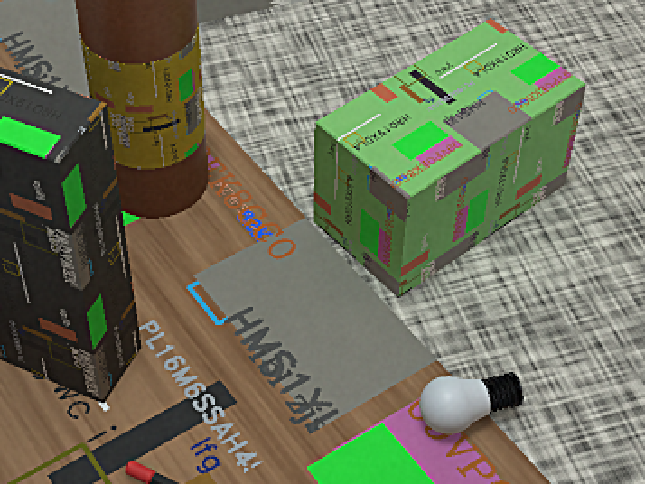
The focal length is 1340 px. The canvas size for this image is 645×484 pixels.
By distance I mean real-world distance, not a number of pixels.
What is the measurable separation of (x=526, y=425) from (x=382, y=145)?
15.3 cm

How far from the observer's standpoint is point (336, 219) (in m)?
0.717

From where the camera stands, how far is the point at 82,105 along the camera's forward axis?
0.549 metres

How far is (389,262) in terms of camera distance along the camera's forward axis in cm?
69.6

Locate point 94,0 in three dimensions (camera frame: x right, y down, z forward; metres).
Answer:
(-0.109, -0.115, 0.633)

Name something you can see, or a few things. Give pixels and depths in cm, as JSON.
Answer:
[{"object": "box", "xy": [445, 154], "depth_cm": 66.7}, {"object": "bulb", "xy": [467, 400], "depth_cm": 63.9}]

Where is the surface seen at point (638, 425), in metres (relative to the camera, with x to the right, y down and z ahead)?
(0.151, 0.088, 0.661)

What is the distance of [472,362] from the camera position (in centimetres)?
68.3

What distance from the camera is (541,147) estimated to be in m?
0.712

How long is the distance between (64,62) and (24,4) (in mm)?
65

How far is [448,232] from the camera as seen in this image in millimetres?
700

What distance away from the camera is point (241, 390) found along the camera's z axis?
668 mm

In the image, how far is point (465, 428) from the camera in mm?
645

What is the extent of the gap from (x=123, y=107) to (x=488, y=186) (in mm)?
192
